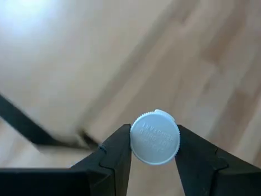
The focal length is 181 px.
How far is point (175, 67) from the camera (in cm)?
32.1
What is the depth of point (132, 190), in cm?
26.0
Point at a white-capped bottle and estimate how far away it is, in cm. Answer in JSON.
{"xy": [154, 138], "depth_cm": 9.2}
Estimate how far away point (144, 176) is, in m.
0.265
